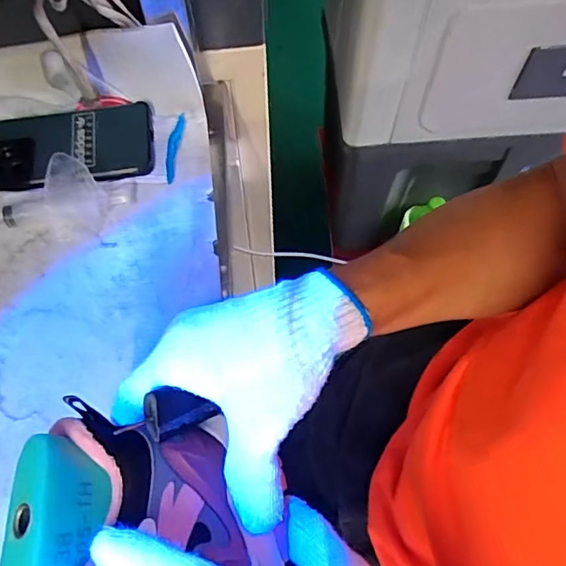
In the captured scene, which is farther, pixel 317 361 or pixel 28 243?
pixel 28 243

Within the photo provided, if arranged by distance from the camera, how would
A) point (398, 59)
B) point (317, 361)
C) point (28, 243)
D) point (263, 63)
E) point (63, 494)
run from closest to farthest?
point (63, 494)
point (317, 361)
point (28, 243)
point (263, 63)
point (398, 59)

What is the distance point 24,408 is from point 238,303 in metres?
0.206

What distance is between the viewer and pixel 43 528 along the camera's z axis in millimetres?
223

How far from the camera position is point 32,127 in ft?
1.561

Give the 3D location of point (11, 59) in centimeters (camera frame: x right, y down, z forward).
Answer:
(-26.8, -22.1, 47.7)

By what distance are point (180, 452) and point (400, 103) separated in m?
0.613

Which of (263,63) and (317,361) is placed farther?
(263,63)

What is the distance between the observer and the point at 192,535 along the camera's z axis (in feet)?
0.846

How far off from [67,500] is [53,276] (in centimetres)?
24.5

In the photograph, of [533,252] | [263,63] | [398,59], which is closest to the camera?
[533,252]

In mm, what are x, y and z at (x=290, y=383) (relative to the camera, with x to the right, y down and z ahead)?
(3, 55, 280)

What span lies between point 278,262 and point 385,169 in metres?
0.243

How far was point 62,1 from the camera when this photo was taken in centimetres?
37.2

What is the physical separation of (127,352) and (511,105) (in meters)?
0.656

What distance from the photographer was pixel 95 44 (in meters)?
0.464

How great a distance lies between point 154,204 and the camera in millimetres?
464

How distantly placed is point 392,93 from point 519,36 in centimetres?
16.4

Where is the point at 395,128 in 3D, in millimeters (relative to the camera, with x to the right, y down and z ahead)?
(169, -235, 777)

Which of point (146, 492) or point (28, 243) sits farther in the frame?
point (28, 243)

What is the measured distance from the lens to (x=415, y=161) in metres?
0.864

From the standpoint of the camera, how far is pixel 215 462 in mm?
293

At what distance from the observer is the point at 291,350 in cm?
28.0
